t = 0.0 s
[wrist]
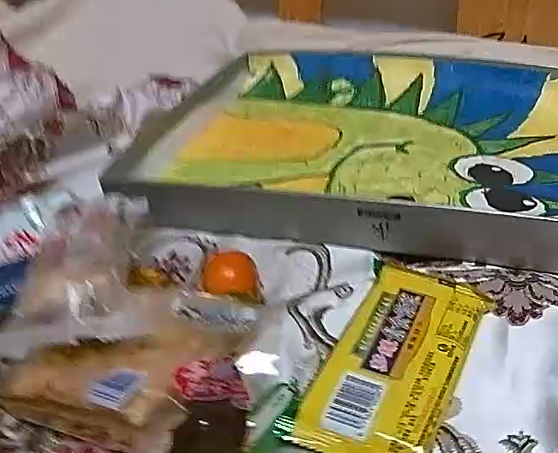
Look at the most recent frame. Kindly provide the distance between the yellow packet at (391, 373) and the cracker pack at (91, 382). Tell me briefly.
Straight line: 115 mm.
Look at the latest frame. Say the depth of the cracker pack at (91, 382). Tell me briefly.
Roughly 226 mm.
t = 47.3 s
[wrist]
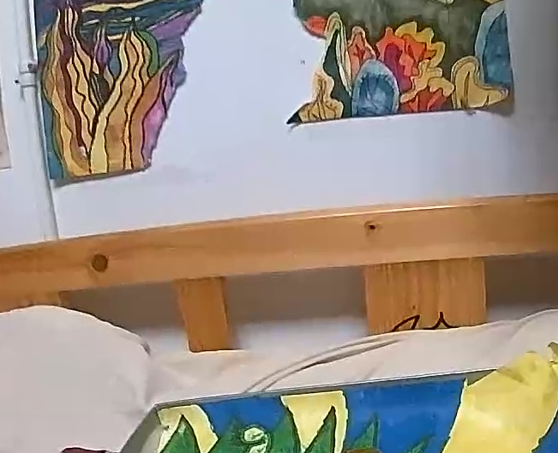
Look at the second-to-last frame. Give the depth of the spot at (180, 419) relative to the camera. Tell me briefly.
The camera is 211 mm from the spot at (180, 419).
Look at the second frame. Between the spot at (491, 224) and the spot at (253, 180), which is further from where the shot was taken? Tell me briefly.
The spot at (253, 180) is further.
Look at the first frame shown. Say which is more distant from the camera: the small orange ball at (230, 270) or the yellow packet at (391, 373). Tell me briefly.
The farther one is the small orange ball.
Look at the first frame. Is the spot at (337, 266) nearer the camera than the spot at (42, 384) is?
no
